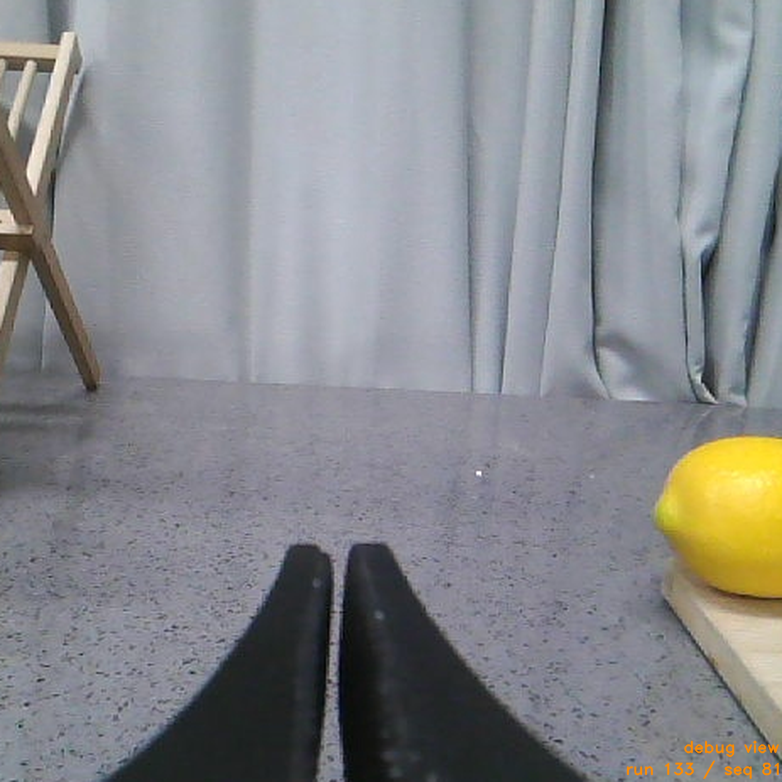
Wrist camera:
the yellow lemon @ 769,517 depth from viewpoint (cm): 31.7
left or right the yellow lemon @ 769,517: right
